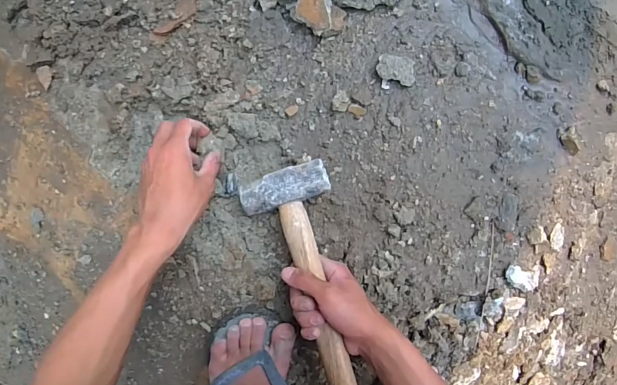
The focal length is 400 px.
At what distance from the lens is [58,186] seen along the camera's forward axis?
498 mm

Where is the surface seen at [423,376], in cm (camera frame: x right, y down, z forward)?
(12.7, 18.9, 37.2)

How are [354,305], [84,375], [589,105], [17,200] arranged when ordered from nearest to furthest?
[84,375] < [354,305] < [589,105] < [17,200]

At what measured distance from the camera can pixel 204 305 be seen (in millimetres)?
492

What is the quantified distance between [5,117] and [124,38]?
0.250 m

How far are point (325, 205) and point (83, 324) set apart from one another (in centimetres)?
30.4

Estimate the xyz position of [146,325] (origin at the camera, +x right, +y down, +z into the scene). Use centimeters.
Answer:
(-22.5, 19.3, 51.1)

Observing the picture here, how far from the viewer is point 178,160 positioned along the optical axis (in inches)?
15.34

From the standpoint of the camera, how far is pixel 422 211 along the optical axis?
0.475 meters

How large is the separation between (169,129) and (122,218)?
165 millimetres

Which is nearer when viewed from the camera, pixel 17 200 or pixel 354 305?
pixel 354 305

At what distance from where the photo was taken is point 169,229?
367mm

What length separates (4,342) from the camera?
1.781ft

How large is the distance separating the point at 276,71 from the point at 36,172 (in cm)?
39.5

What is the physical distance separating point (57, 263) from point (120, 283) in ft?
0.936

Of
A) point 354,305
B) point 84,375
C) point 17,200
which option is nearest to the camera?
point 84,375

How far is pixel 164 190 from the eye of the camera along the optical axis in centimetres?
37.7

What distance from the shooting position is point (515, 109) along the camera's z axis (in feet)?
1.535

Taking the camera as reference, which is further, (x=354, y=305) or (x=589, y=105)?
(x=589, y=105)

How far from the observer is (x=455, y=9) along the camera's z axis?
1.513ft

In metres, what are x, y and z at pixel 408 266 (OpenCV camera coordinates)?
(0.126, 0.091, 0.482)

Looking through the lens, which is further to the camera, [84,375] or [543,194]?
[543,194]

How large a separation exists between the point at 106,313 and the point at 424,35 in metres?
0.480
